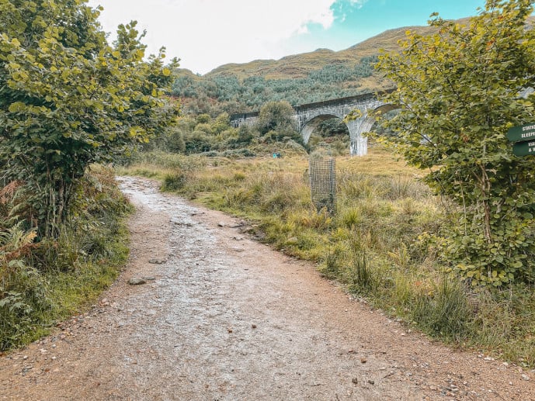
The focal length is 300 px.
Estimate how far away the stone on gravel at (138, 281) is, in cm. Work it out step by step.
Edges: (127, 281), (146, 281)
Real span ≈ 28.3 cm
Span in the image = 146 - 127 = 19 px
Depth = focal length × real span / span in the image = 300 × 28.3 / 19 = 446.8 cm
